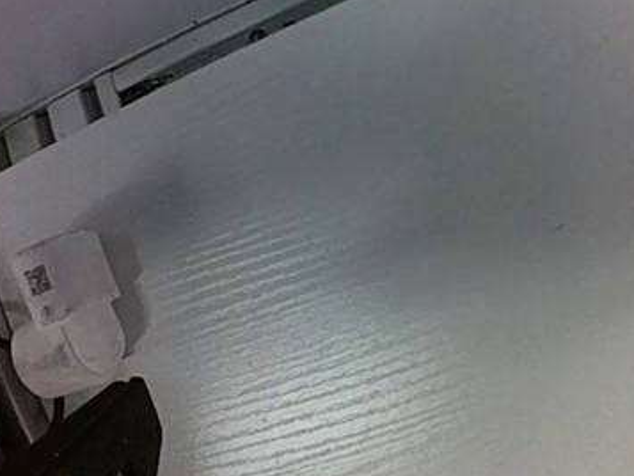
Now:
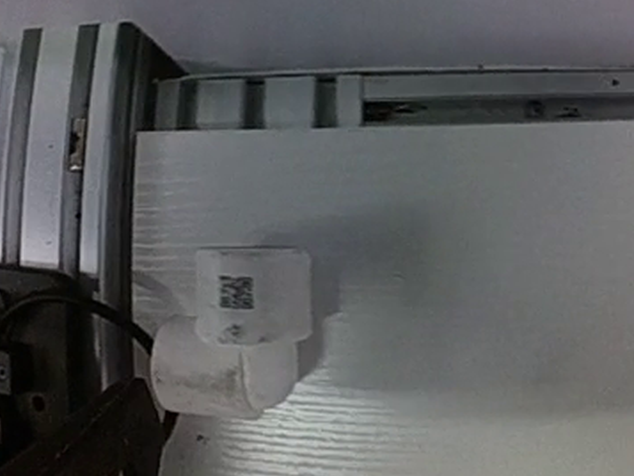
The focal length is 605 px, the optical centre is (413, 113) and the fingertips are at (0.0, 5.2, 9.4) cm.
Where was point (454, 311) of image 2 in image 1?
[231, 235]
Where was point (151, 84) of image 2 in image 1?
out of view
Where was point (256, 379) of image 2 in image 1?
[81, 344]
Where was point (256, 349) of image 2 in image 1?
[70, 320]
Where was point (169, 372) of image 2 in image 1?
[25, 364]
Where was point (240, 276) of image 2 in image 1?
[35, 266]
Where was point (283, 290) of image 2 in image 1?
[71, 265]
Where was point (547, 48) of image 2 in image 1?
out of view
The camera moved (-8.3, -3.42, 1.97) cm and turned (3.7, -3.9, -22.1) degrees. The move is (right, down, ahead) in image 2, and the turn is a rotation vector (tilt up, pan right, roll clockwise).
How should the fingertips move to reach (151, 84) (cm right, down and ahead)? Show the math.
Match in image 1: out of view, so can't triangulate
Depth ≈ 23.3 cm
Right of the camera ≈ -10.8 cm
Down from the camera ≈ -1.2 cm
Offset = (right, down, depth) - fingertips = (-10.8, -1.2, 23.3) - (0.0, 5.2, 9.4) = (-10.8, -6.4, 13.9) cm
Between the fingers? no
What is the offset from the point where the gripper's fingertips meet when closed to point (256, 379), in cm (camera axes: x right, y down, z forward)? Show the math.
Match in image 1: (81, 344)
Lens distortion: too large to triangulate
Depth ≈ 16.8 cm
Right of the camera ≈ -4.8 cm
Down from the camera ≈ 8.1 cm
Offset = (right, down, depth) - fingertips = (-4.8, 8.1, 16.8) - (0.0, 5.2, 9.4) = (-4.8, 2.9, 7.4) cm
Between the fingers? no
